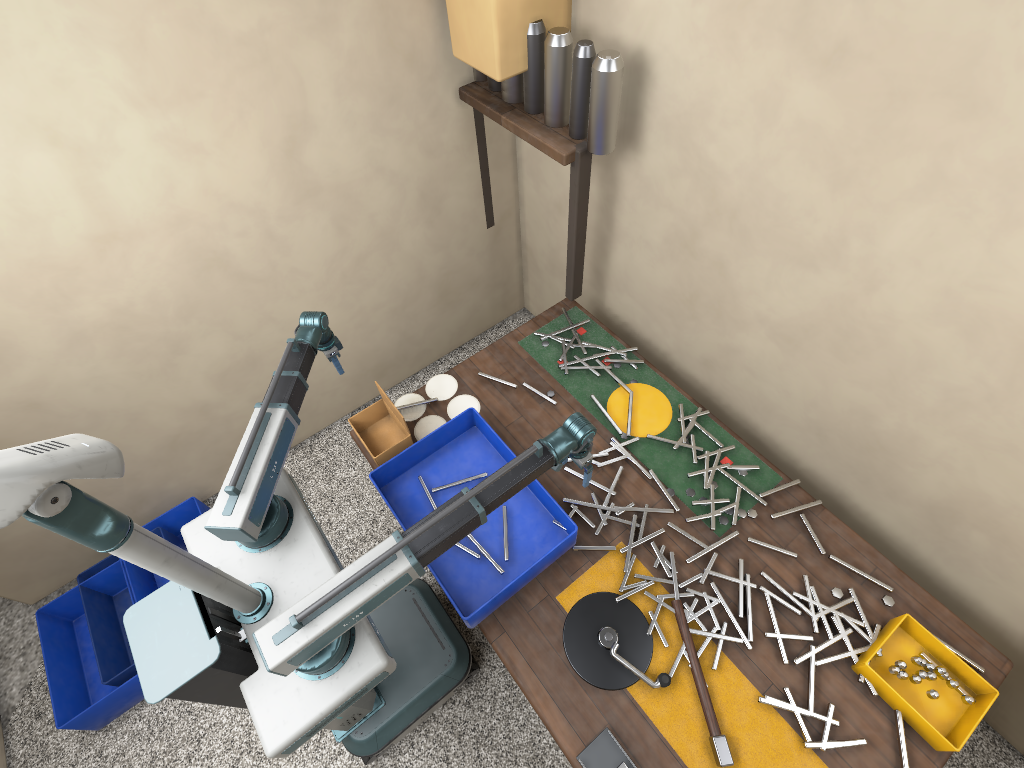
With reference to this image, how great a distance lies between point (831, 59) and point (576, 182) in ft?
2.800

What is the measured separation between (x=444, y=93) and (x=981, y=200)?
5.925 feet

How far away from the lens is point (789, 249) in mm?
1602

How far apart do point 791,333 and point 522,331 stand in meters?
1.094

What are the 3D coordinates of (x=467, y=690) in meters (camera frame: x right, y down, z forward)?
(-0.188, 1.298, 2.178)

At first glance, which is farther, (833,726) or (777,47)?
(833,726)

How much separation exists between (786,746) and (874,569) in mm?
638

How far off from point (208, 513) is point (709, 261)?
179.0 cm

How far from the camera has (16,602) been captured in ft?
8.197

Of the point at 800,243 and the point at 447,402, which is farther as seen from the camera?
the point at 447,402

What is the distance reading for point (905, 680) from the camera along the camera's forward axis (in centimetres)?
149.9

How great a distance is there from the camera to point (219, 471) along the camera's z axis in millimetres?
2670

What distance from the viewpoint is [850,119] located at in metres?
1.274

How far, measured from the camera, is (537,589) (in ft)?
5.610

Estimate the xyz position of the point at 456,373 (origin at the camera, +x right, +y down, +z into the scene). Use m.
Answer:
(-0.243, -0.046, 2.248)

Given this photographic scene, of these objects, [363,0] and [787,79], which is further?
[363,0]

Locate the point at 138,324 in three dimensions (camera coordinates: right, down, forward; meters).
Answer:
(-1.406, -0.224, 1.935)

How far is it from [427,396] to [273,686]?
4.132ft

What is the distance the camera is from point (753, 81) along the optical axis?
4.649 ft

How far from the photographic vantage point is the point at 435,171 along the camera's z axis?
231.3cm

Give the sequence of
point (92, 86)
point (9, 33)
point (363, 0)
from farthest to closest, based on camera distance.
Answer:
point (363, 0)
point (92, 86)
point (9, 33)

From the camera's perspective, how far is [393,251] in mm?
2454

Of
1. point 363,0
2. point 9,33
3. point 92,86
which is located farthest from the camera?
point 363,0
